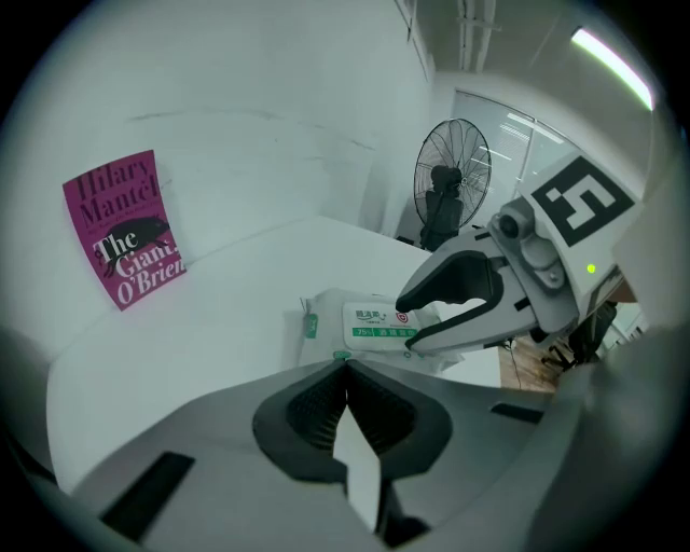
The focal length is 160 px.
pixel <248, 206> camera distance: 36 centimetres.
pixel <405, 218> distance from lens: 225 centimetres.
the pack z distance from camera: 18 centimetres.
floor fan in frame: True.
